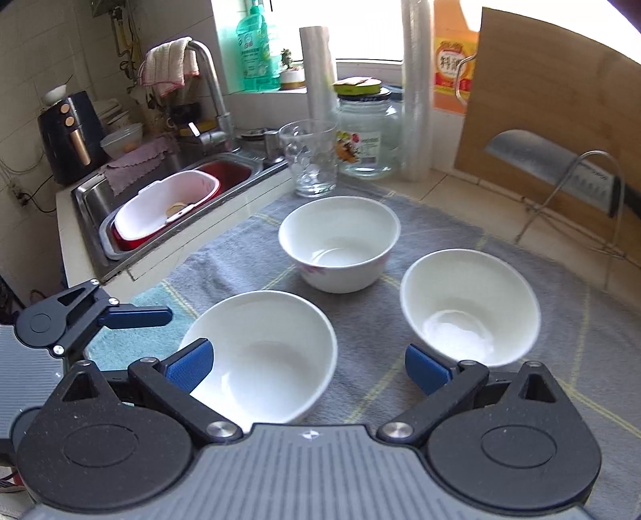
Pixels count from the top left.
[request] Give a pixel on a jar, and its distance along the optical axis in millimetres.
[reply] column 366, row 132, 391mm
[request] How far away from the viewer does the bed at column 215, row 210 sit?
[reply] not in frame
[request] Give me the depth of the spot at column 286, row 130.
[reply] 388mm
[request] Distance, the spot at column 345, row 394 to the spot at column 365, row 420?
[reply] 25mm
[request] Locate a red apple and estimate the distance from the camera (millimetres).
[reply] not in frame
